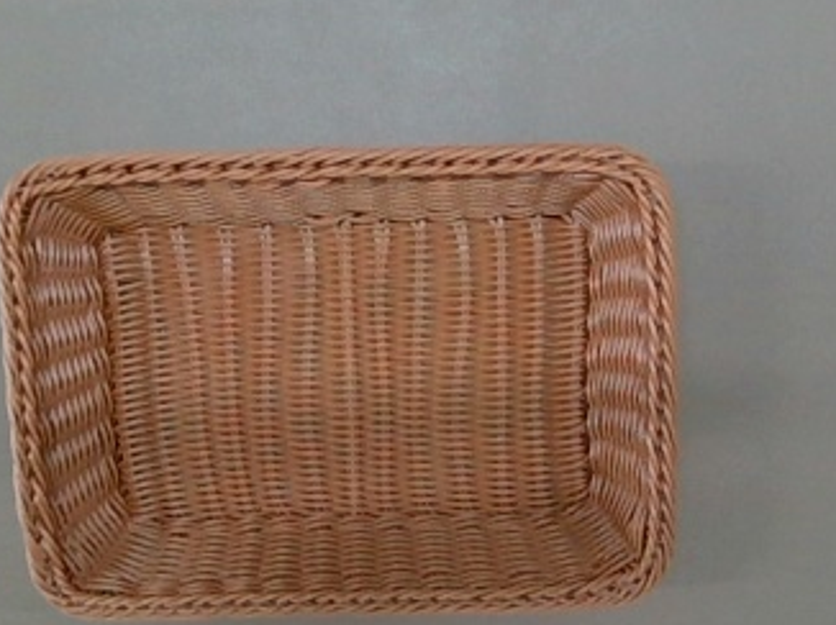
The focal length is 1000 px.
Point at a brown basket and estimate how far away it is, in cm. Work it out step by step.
Pixel: (321, 377)
Edges: (12, 389), (673, 372)
Size in the image = √((673 - 12)² + (389 - 372)²) = 661 px
True size ≈ 33.6 cm
Distance = focal length × true size / size in the image = 1000 × 33.6 / 661 = 50.8 cm
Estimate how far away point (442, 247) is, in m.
0.554
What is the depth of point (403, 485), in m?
0.567
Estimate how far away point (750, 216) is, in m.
0.557
